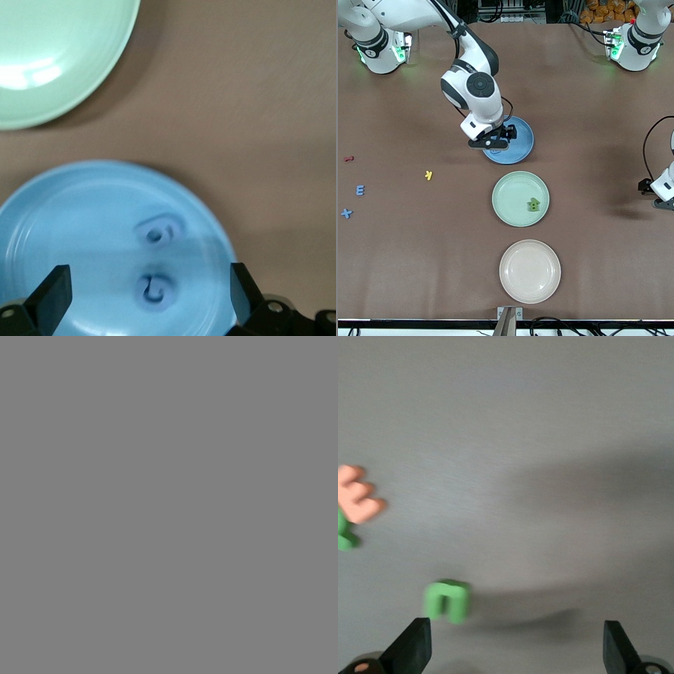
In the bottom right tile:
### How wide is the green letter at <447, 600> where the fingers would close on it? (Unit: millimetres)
Roughly 27 mm.

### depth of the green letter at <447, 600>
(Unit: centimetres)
Estimated at 18.1 cm.

